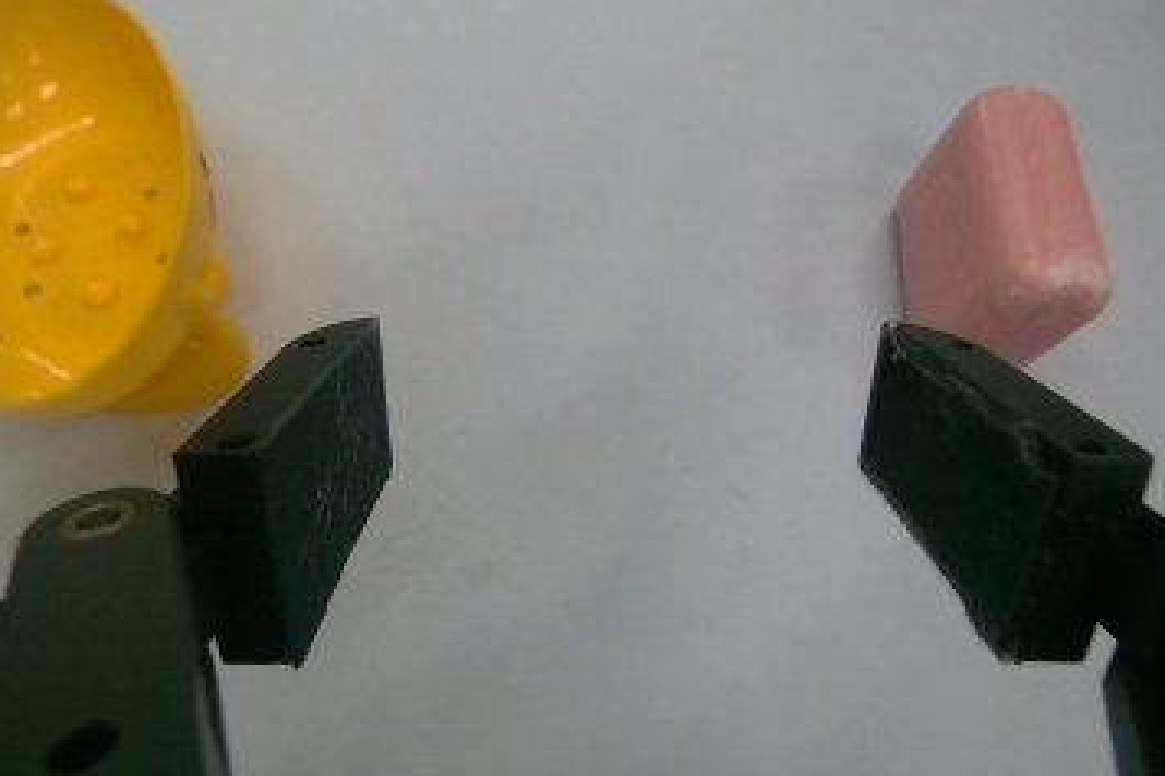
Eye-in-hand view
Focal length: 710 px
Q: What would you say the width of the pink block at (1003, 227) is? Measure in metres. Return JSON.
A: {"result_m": 0.055}
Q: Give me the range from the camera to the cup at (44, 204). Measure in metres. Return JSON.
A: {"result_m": 0.187}
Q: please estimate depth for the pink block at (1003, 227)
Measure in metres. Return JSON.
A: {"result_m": 0.184}
